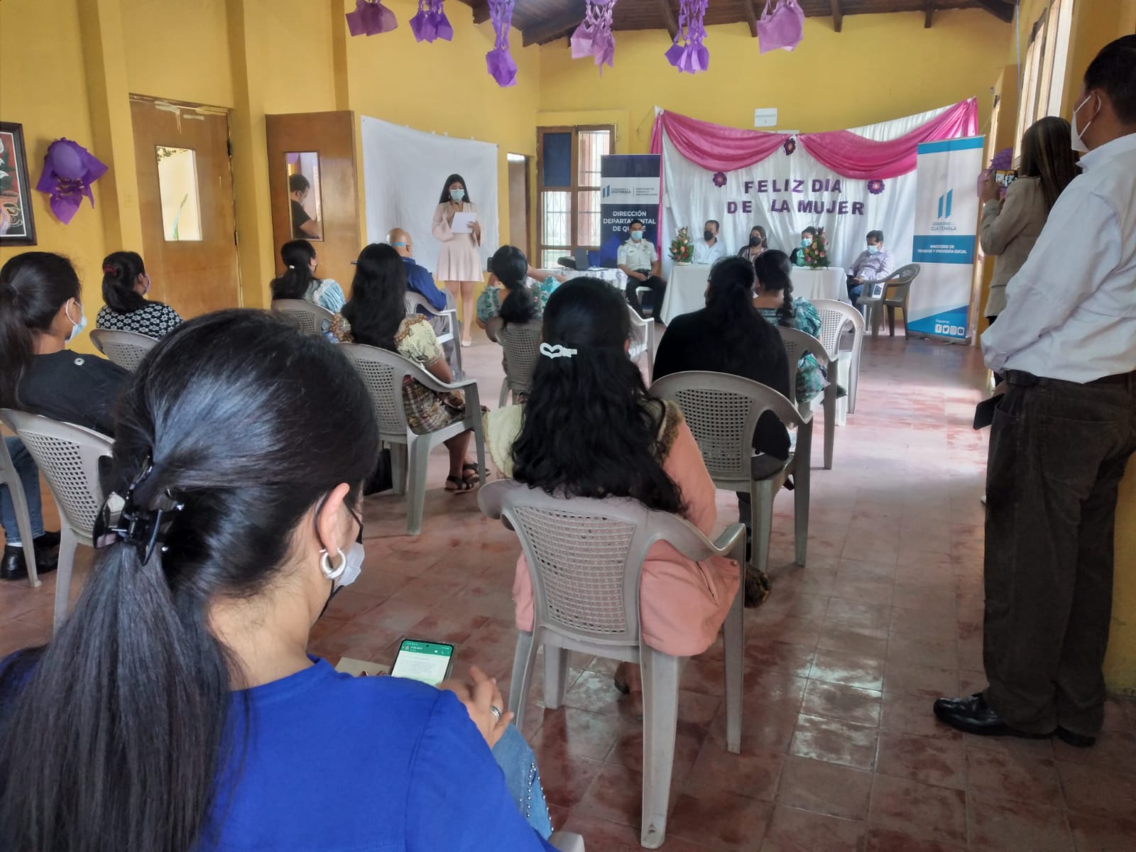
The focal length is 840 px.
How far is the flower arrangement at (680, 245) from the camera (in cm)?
862.5
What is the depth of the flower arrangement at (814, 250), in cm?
818.0
